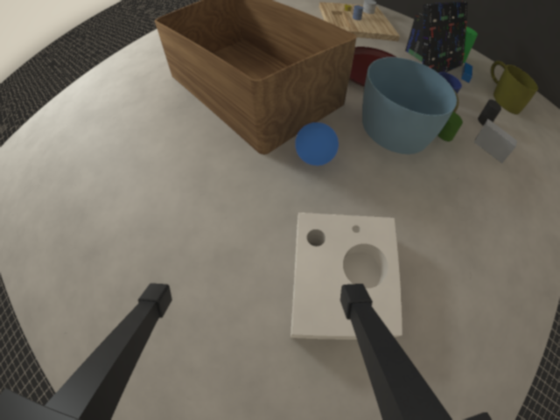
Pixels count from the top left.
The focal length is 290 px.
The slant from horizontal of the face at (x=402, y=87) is 83 degrees.
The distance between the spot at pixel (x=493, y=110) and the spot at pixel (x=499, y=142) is 3 in.
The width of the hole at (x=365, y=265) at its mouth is 2 in.
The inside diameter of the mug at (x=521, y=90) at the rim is 3 in.
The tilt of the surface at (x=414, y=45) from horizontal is 90 degrees.
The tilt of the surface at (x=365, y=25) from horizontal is 0 degrees.
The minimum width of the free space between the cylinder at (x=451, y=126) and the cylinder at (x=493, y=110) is 3 in.
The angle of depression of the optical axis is 61 degrees.
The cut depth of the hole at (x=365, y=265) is 1 in.
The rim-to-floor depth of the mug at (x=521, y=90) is 3 in.
